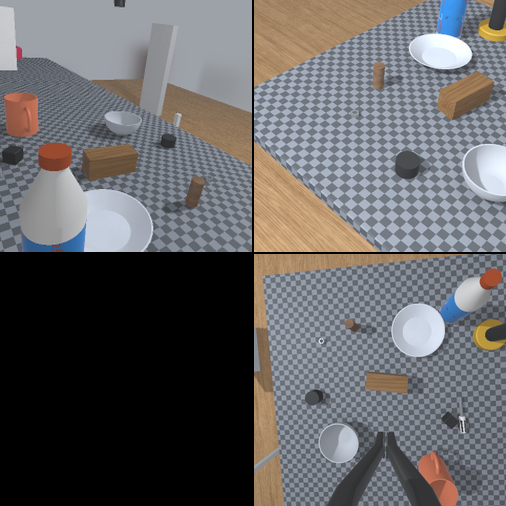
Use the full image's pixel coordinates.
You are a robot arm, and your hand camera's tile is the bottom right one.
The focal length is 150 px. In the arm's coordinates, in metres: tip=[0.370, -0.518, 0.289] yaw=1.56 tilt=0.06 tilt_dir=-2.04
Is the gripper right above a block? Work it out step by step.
Block: at (386, 382)
Spot straight below the gripper: (392, 384)
Offset right in the picture: about -0.015 m
Offset up in the picture: about 0.005 m
Picture right, in the arm's axes = (cos(yaw), sin(yaw)) = (cos(1.56), sin(1.56)) = (0.011, 1.000)
Picture up, in the arm's axes = (-sin(yaw), cos(yaw)) = (-1.000, 0.011)
Move = offset right * picture right + offset up * picture up = -0.015 * (0.011, 1.000) + 0.005 * (-1.000, 0.011) = (-0.005, -0.015) m
Target = tip + move = (0.370, -0.518) + (-0.005, -0.015) = (0.365, -0.533) m
Length of the move = sqrt((-0.005)^2 + (-0.015)^2) = 0.016 m
Lined up (within 0.02 m)? 0.016 < 0.02, so yes
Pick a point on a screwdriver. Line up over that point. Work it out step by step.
Screwdriver: at (461, 419)
Spot straight below the gripper: (392, 384)
Offset right in the picture: about 0.211 m
Offset up in the picture: about -0.106 m
Picture right, in the arm's axes = (cos(yaw), sin(yaw)) = (cos(1.56), sin(1.56)) = (0.011, 1.000)
Picture up, in the arm's axes = (-sin(yaw), cos(yaw)) = (-1.000, 0.011)
Move = offset right * picture right + offset up * picture up = 0.211 * (0.011, 1.000) + (-0.106) * (-1.000, 0.011) = (0.108, 0.210) m
Target = tip + move = (0.370, -0.518) + (0.108, 0.210) = (0.478, -0.308) m
Length of the move = sqrt(0.108^2 + 0.210^2) = 0.236 m
Lined up to begin with (within 0.02 m)? 0.236 >= 0.02, so no
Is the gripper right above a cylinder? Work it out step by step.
Cylinder: at (351, 325)
Spot straight below the gripper: (392, 384)
Offset right in the picture: about -0.117 m
Offset up in the picture: about 0.164 m
Picture right, in the arm's axes = (cos(yaw), sin(yaw)) = (cos(1.56), sin(1.56)) = (0.011, 1.000)
Picture up, in the arm's axes = (-sin(yaw), cos(yaw)) = (-1.000, 0.011)
Move = offset right * picture right + offset up * picture up = -0.117 * (0.011, 1.000) + 0.164 * (-1.000, 0.011) = (-0.165, -0.115) m
Target = tip + move = (0.370, -0.518) + (-0.165, -0.115) = (0.205, -0.633) m
Length of the move = sqrt((-0.165)^2 + (-0.115)^2) = 0.201 m
Lined up (within 0.02 m)? 0.201 >= 0.02, so no
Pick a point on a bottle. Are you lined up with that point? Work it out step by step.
Bottle: at (470, 296)
Spot straight below the gripper: (392, 384)
Offset right in the picture: about 0.154 m
Offset up in the picture: about 0.200 m
Picture right, in the arm's axes = (cos(yaw), sin(yaw)) = (cos(1.56), sin(1.56)) = (0.011, 1.000)
Picture up, in the arm's axes = (-sin(yaw), cos(yaw)) = (-1.000, 0.011)
Move = offset right * picture right + offset up * picture up = 0.154 * (0.011, 1.000) + 0.200 * (-1.000, 0.011) = (-0.198, 0.156) m
Target = tip + move = (0.370, -0.518) + (-0.198, 0.156) = (0.172, -0.362) m
Length of the move = sqrt((-0.198)^2 + 0.156^2) = 0.252 m
Lined up (within 0.02 m)? 0.252 >= 0.02, so no
